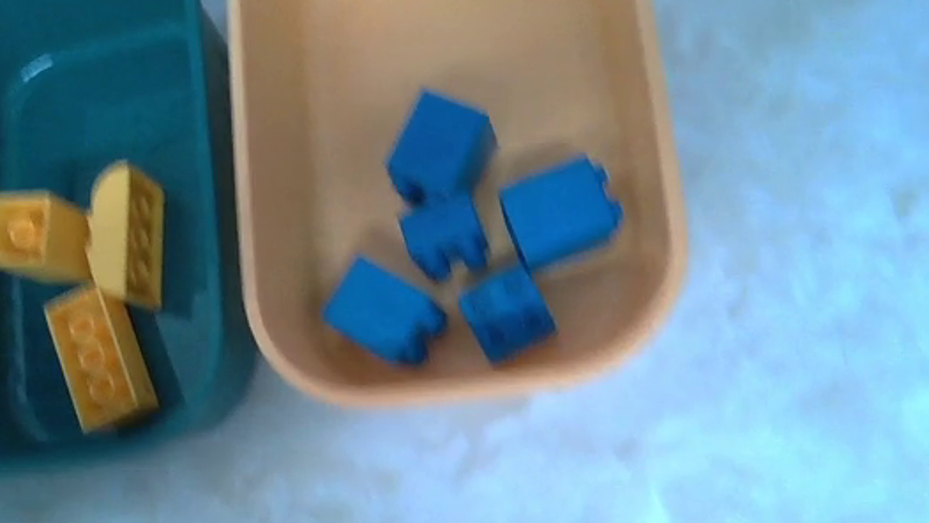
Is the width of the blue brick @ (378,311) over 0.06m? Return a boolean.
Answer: False
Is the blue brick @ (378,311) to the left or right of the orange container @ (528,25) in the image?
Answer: Left.
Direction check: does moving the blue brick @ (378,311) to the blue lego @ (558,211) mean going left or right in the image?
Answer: Right.
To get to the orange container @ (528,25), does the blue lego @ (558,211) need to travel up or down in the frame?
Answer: Up.
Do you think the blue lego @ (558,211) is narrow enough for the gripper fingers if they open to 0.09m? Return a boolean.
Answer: True
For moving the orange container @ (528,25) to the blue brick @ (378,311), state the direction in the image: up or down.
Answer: Down.
